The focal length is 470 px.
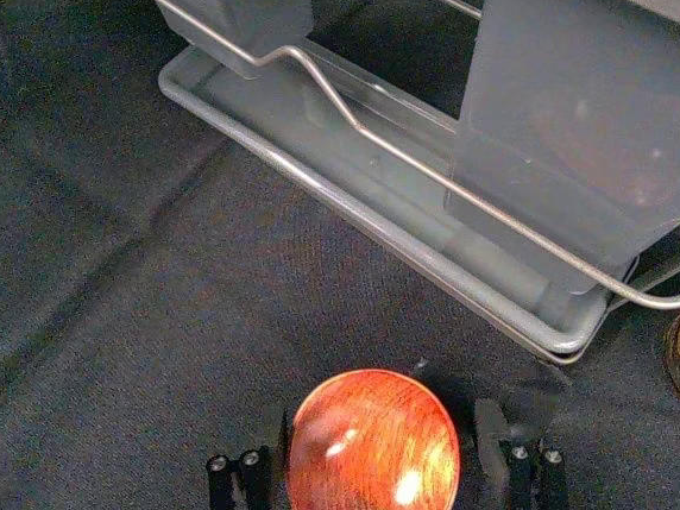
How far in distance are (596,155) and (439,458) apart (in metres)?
0.110

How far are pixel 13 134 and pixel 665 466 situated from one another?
1.141 feet

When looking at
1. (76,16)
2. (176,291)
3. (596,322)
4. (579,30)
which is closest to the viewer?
(579,30)

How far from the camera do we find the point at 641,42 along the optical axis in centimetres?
7.8

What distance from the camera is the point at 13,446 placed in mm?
200

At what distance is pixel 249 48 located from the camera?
0.185m

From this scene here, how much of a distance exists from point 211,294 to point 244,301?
0.016 metres

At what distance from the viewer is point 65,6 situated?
290mm

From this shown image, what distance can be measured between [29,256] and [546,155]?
23.6cm

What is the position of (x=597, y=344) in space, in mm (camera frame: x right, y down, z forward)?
(108, 38, 195)

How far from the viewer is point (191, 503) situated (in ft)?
0.623

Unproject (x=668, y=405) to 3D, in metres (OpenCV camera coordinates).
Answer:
(0.131, 0.060, 0.184)

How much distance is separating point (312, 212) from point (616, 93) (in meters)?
0.154

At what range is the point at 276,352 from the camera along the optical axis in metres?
0.206

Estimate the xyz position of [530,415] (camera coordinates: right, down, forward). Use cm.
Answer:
(7.7, 6.5, 18.8)

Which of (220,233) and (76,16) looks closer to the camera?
(220,233)

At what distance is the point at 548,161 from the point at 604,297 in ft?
0.306

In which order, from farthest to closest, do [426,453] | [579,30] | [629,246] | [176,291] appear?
[176,291]
[426,453]
[629,246]
[579,30]

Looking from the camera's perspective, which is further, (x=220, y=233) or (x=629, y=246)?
(x=220, y=233)

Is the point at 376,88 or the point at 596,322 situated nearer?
the point at 596,322

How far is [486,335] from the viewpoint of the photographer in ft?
0.654

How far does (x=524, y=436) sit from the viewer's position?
0.186 meters

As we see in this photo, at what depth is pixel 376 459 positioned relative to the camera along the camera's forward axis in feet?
0.536
